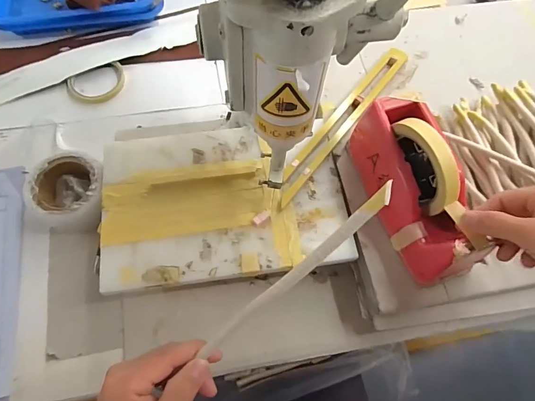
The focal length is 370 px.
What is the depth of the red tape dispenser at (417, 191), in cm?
40.6
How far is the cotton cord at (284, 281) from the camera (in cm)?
26.5
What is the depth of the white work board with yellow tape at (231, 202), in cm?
46.8
